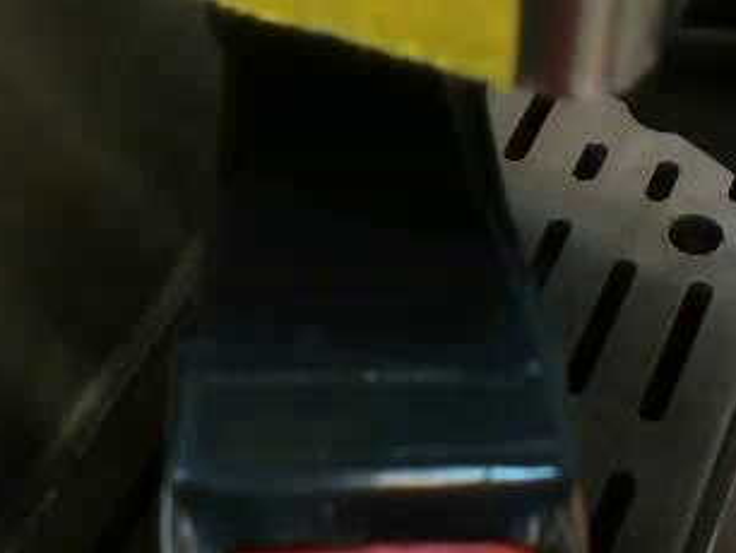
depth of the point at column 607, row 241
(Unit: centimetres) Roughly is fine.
30
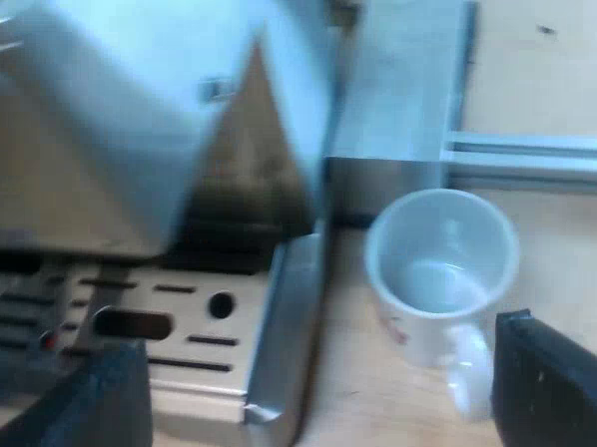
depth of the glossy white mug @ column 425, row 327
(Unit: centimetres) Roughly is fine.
33
